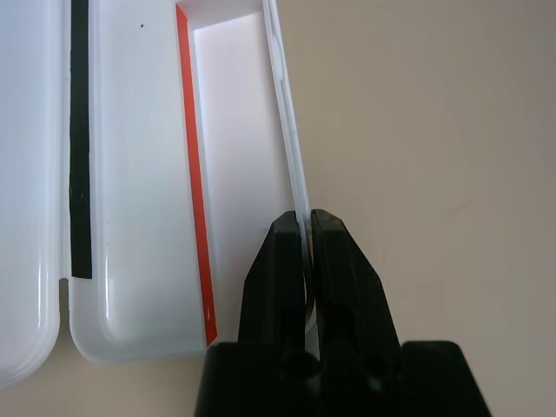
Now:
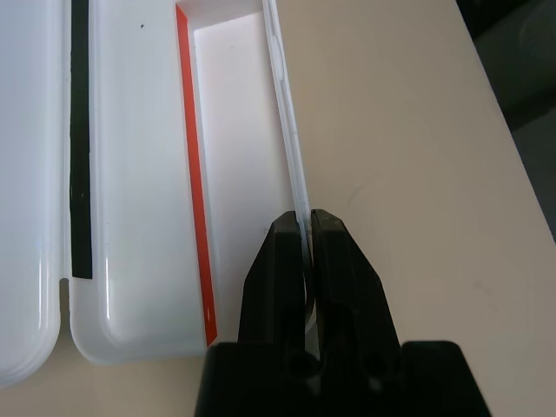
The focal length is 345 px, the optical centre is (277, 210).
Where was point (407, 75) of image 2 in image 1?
[517, 111]
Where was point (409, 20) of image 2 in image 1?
[526, 55]
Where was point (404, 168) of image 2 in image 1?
[503, 205]
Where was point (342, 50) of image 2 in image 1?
[451, 75]
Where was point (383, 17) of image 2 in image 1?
[498, 48]
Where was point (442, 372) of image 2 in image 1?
on the gripper
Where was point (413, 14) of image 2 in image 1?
[531, 50]
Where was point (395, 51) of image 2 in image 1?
[507, 85]
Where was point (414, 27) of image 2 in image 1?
[531, 63]
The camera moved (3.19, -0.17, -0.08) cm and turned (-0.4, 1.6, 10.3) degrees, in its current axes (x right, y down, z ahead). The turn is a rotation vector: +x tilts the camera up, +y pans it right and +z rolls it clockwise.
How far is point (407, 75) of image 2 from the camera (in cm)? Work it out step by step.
Match in image 1: (517, 111)
Lens distortion: small
Without the rotation = (517, 111) rotated by (0.4, -1.6, -10.3) degrees = (482, 70)
Disparity in x = 482 − 407 = 75 px
Pixels from centre = 482 − 277 = 205 px
Depth = (focal length × move right − pixels from centre × move ahead) / disparity = (345 × 3.19 − 205 × (-0.08)) / 75 = (1100.55 − (-16.4)) / 75 = 1116.95 / 75 = 14.9 cm
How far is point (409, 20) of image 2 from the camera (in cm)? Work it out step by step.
Match in image 1: (526, 55)
Lens distortion: small
Without the rotation = (526, 55) rotated by (0.4, -1.6, -10.3) degrees = (481, 14)
Disparity in x = 481 − 409 = 72 px
Pixels from centre = 481 − 277 = 204 px
Depth = (focal length × move right − pixels from centre × move ahead) / disparity = (345 × 3.19 − 204 × (-0.08)) / 72 = (1100.55 − (-16.32)) / 72 = 1116.87 / 72 = 15.5 cm
